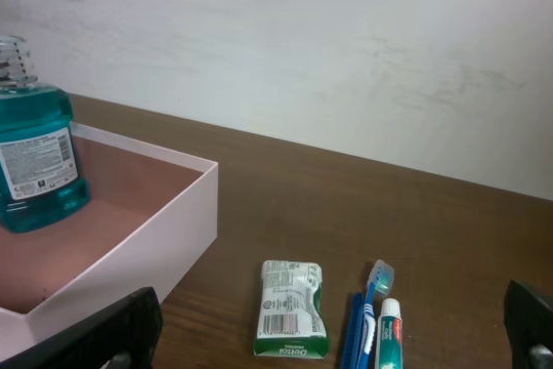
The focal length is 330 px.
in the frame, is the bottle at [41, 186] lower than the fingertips No
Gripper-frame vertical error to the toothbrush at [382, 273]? Down by 15.6 cm
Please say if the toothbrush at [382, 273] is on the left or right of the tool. Right
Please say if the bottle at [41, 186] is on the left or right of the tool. Left
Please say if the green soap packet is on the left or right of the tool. Left
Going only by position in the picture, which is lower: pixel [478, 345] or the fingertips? Pixel [478, 345]
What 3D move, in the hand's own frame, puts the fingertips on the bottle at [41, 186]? Left by 26.5 cm; down by 6.0 cm; forward by 20.9 cm
